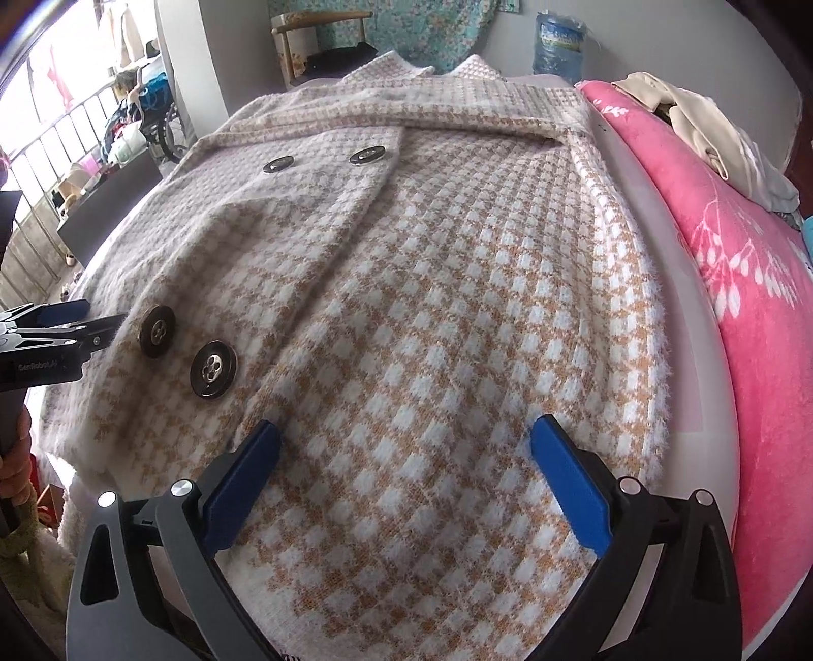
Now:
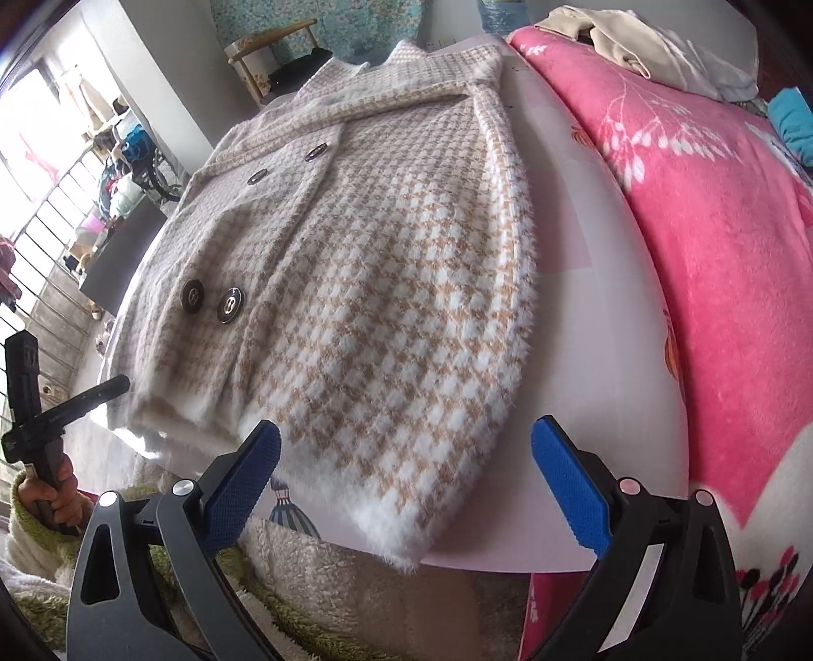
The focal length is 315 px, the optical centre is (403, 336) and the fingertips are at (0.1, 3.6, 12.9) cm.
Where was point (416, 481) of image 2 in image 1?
out of view
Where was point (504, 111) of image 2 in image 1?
[613, 181]
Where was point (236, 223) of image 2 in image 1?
[239, 227]
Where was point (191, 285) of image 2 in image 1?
[157, 315]
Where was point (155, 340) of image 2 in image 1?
[97, 385]
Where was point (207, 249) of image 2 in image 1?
[190, 257]
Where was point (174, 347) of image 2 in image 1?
[123, 403]
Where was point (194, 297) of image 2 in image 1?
[160, 333]
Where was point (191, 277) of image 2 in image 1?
[159, 301]
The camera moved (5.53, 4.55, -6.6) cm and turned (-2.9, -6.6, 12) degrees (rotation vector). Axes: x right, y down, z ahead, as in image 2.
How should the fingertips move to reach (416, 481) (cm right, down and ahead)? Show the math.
Match in image 1: out of view, so can't triangulate
Depth ≈ 11.3 cm
Right of the camera ≈ 0.5 cm
Down from the camera ≈ 5.7 cm
Offset = (right, down, depth) − fingertips = (0.5, 5.7, 11.3) − (0.1, 3.6, 12.9) = (0.4, 2.1, -1.6) cm
Between the fingers? maybe
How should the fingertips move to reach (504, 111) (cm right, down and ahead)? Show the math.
Match in image 1: (613, 181)
Lens distortion: too large to triangulate
Depth ≈ 21.2 cm
Right of the camera ≈ 8.8 cm
Down from the camera ≈ -19.7 cm
Offset = (right, down, depth) − fingertips = (8.8, -19.7, 21.2) − (0.1, 3.6, 12.9) = (8.7, -23.3, 8.3) cm
Between the fingers? no
